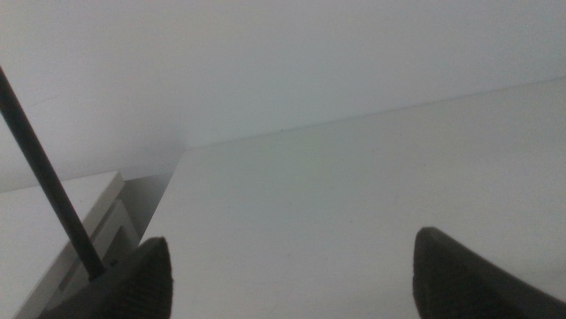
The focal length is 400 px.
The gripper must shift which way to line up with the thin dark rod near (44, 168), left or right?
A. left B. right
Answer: A. left
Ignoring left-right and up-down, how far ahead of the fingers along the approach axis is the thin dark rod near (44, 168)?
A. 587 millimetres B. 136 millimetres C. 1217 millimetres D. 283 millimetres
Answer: D. 283 millimetres
